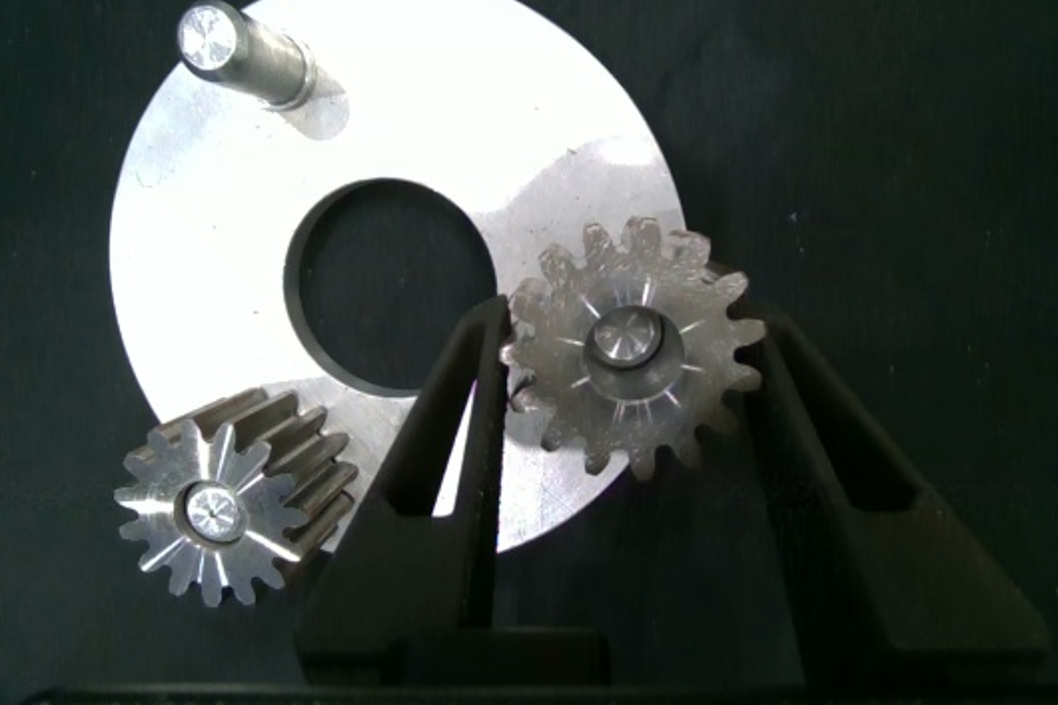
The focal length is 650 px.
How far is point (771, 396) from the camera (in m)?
0.096
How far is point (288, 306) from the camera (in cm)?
15.4
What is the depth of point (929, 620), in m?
0.065
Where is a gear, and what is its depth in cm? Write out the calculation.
Location: (627, 336)
Opposite edges: (620, 449), (649, 219)
Size in pixels = √((649 − 620)² + (449 − 219)²) = 232 px
Actual size ≈ 3.7 cm
Distance = focal length × actual size / size in pixels = 650 × 3.7 / 232 = 10.4 cm
